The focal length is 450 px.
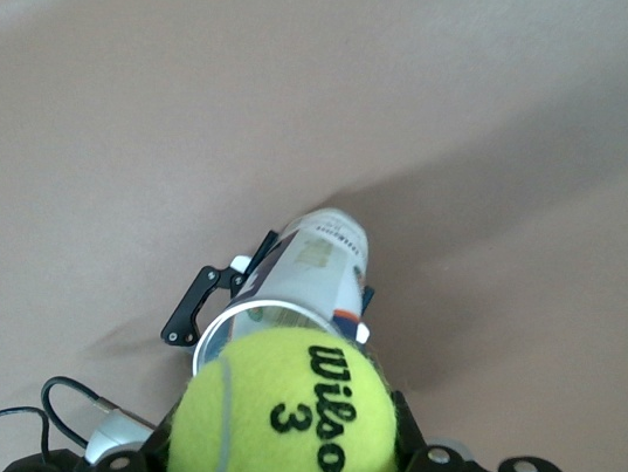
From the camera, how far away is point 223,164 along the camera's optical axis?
398 millimetres

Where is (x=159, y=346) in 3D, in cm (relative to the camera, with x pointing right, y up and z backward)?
(-15.7, -11.2, -45.9)

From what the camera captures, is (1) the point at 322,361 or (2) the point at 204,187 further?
(2) the point at 204,187

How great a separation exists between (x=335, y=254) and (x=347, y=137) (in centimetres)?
13.6

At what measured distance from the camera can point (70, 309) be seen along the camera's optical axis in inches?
18.32

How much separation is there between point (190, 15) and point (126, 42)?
0.06 m

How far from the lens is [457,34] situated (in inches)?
13.46

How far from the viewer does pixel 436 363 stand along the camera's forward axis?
0.41 m

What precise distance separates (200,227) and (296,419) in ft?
1.10

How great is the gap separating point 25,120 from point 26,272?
152 millimetres

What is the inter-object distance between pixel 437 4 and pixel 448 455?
329 mm

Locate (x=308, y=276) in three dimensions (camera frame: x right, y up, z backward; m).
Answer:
(-0.003, -0.021, -0.237)

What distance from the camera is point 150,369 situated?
0.47 m

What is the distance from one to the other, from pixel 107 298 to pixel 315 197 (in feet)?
0.78

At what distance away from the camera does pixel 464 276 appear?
1.280ft

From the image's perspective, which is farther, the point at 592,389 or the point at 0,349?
the point at 0,349

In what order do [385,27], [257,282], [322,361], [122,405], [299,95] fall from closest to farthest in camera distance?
[322,361], [257,282], [385,27], [299,95], [122,405]

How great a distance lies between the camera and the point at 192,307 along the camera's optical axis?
31.0cm

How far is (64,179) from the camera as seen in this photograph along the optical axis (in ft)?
1.40

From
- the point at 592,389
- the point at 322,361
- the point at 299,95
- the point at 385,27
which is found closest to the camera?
the point at 322,361

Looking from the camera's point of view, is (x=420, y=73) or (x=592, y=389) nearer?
(x=420, y=73)

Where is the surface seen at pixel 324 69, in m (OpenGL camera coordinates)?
(0.009, 0.133, -0.365)

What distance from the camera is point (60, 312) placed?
468 millimetres
